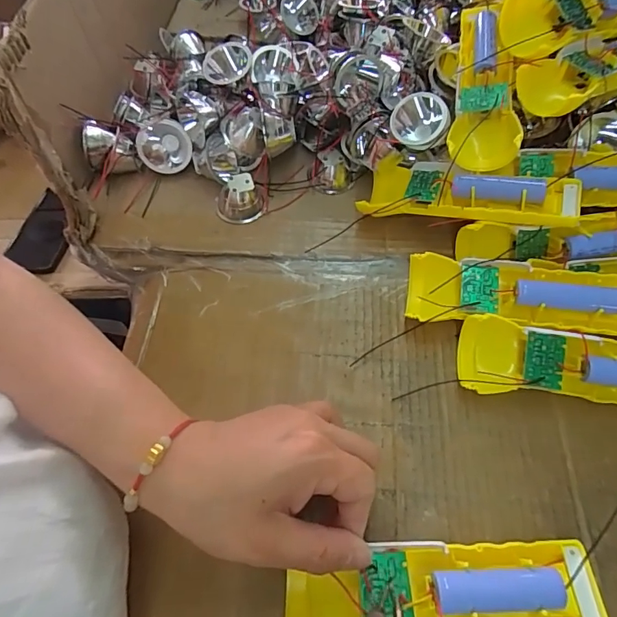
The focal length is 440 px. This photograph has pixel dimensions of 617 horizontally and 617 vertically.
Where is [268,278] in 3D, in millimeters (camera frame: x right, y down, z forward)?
(-31, -25, 352)

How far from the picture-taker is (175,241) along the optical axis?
353 mm

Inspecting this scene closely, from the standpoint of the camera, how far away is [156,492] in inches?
8.65

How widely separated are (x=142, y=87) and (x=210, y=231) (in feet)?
0.596

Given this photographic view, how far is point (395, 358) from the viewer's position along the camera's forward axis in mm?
316

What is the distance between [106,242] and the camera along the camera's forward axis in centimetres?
35.4

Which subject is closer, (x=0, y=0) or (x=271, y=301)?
(x=271, y=301)

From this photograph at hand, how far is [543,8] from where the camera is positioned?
0.286 meters

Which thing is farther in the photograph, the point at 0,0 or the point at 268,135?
the point at 0,0

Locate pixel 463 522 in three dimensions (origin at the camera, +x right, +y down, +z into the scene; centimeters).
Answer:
(9.1, 12.4, 26.8)

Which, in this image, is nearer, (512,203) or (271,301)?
(512,203)

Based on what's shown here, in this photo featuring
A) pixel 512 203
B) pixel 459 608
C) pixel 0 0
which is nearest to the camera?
pixel 459 608

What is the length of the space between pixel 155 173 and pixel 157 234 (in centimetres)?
6.1

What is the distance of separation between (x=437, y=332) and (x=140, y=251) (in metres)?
0.236

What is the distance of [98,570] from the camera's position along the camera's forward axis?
0.225 m

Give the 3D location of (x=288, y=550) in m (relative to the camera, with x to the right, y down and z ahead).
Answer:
(-0.008, 0.111, 0.218)

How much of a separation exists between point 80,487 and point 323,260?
210 mm

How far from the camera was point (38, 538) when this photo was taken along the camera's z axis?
0.663 ft

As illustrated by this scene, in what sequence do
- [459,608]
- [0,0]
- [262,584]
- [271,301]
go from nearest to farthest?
[459,608] < [262,584] < [271,301] < [0,0]

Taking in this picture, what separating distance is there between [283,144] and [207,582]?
11.78 inches

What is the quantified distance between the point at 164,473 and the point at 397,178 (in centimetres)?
27.1

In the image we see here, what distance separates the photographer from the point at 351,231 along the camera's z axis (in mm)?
356

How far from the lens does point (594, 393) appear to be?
0.902ft
